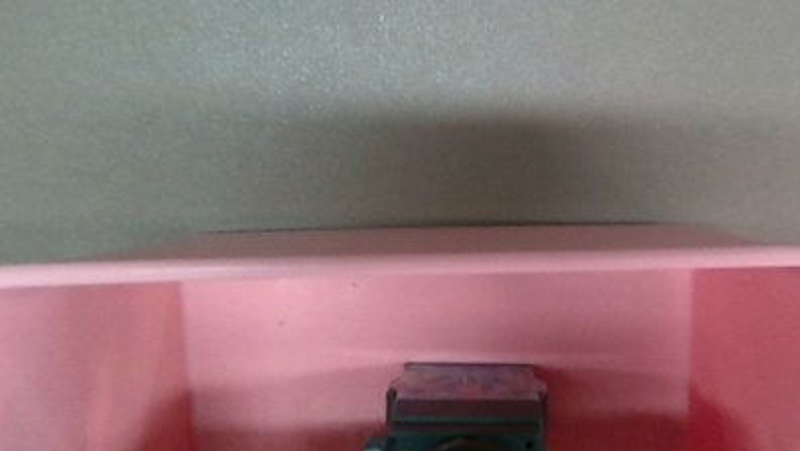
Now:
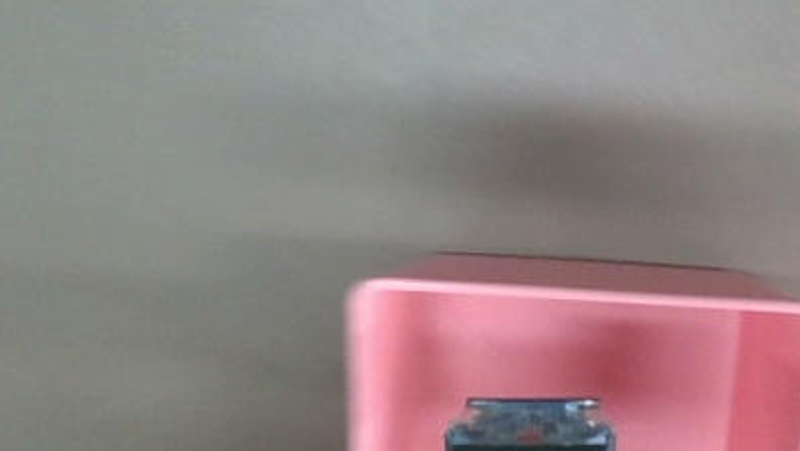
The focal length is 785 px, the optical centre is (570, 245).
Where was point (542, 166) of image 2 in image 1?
[365, 79]
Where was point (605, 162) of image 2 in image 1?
[464, 67]
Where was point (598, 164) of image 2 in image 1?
[455, 71]
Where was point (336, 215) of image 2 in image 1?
[29, 181]
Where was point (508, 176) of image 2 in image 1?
[311, 99]
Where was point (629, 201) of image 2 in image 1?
[508, 126]
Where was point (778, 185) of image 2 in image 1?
[733, 86]
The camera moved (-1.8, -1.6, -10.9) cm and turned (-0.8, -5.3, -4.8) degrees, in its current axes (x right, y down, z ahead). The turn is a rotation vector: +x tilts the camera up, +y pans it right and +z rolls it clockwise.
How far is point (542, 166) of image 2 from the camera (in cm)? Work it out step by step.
In image 1: (365, 79)
Lens distortion: small
Without the rotation = (365, 79) rotated by (0.8, 5.3, 4.8) degrees = (455, 57)
Parallax in y = 57 - 166 = -109 px
Pixels from centre = 57 - 245 = -188 px
Depth = (focal length * move down - pixels from centre * move ahead) / parallax = (785 * (-1.6) - (-188) * (-10.9)) / (-109) = (-1256 - 2049.2) / (-109) = -3305.2 / (-109) = 30.3 cm
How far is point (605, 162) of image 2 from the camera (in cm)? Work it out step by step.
In image 1: (464, 67)
Lens distortion: small
Without the rotation = (464, 67) rotated by (0.8, 5.3, 4.8) degrees = (553, 52)
Parallax in y = 52 - 162 = -110 px
Pixels from centre = 52 - 245 = -193 px
Depth = (focal length * move down - pixels from centre * move ahead) / parallax = (785 * (-1.6) - (-193) * (-10.9)) / (-110) = (-1256 - 2103.7) / (-110) = -3359.7 / (-110) = 30.5 cm
